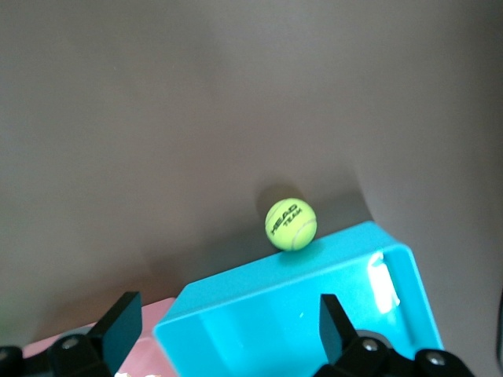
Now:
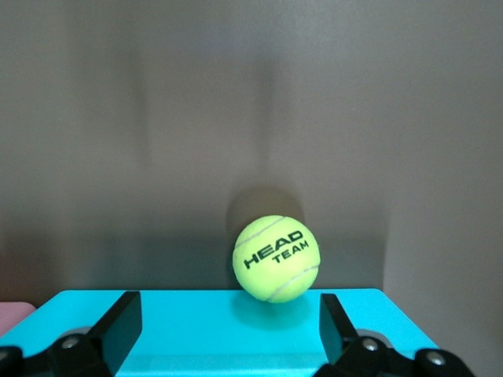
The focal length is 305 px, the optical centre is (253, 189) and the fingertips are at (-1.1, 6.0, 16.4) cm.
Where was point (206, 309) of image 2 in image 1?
[264, 267]
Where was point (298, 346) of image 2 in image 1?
[319, 263]
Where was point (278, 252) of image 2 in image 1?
[285, 220]
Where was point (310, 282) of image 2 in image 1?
[312, 230]
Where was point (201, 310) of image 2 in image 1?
[262, 268]
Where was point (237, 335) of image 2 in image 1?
[284, 271]
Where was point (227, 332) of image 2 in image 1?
[278, 272]
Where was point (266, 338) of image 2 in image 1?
[300, 267]
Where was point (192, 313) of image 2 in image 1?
[257, 271]
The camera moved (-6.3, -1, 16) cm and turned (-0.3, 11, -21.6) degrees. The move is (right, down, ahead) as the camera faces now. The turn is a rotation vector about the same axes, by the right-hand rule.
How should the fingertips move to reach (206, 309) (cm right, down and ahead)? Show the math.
In image 1: (264, 267)
Lens distortion: small
With the camera's turn undone = (264, 267) rotated by (0.3, -11, 21.6) degrees = (176, 254)
Shift in y = 254 − 309 = -55 px
Pixels from centre = 254 − 189 = 65 px
Depth = (focal length × move down − pixels from centre × move ahead) ÷ shift = (305 × (-1) − 65 × 16) ÷ (-55) = (-305 − 1040) ÷ (-55) = -1345 ÷ (-55) = 24.5 cm
Right of the camera = (x − centre x) × depth ÷ focal length = (206 − 253) × 24.5 ÷ 305 = -3.8 cm
Down from the camera = (y − centre y) × depth ÷ focal length = (309 − 189) × 24.5 ÷ 305 = 9.6 cm
From the fingertips = (right, down, depth) − fingertips = (-3.8, 9.6, 24.5) − (-1.1, 6.0, 16.4) = (-2.7, 3.6, 8.1) cm
If I closed now, would that point be between the fingertips? no
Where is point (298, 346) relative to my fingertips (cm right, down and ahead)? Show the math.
In image 1: (319, 263)
Lens distortion: small
With the camera's turn undone = (319, 263) rotated by (0.3, -11, 21.6) degrees = (230, 268)
Shift in y = 268 − 346 = -78 px
Pixels from centre = 268 − 189 = 79 px
Depth = (focal length × move down − pixels from centre × move ahead) ÷ shift = (305 × (-1) − 79 × 16) ÷ (-78) = (-305 − 1264) ÷ (-78) = -1569 ÷ (-78) = 20.1 cm
Right of the camera = (x − centre x) × depth ÷ focal length = (298 − 253) × 20.1 ÷ 305 = 3.0 cm
Down from the camera = (y − centre y) × depth ÷ focal length = (346 − 189) × 20.1 ÷ 305 = 10.3 cm
From the fingertips = (right, down, depth) − fingertips = (3.0, 10.3, 20.1) − (-1.1, 6.0, 16.4) = (4.1, 4.3, 3.7) cm
If I closed now, would that point be between the fingertips? no
